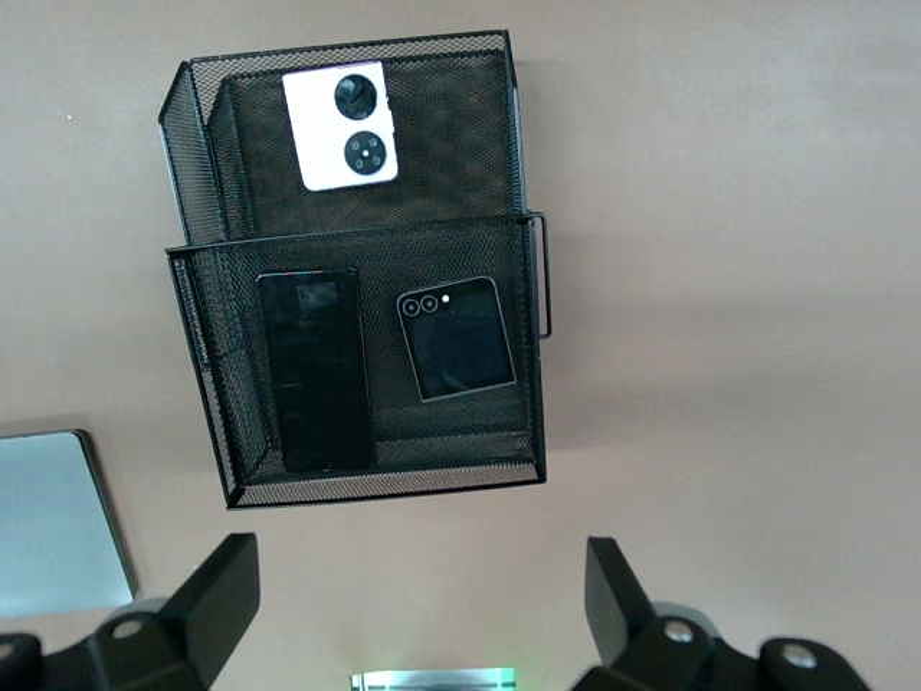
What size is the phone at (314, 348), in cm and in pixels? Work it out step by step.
True span ≈ 15.7 cm
Edge pixels: (307, 271), (326, 470)
Apparent span = √((326 − 307)² + (470 − 271)²) = 200 px
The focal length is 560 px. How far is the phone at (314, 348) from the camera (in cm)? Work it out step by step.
Distance = focal length × true span / apparent span = 560 × 15.7 / 200 = 44.0 cm
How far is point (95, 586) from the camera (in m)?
0.618
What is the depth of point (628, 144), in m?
0.498
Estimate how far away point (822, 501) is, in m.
0.598
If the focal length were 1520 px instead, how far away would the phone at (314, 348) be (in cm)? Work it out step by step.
Distance = focal length × true span / apparent span = 1520 × 15.7 / 200 = 119.3 cm
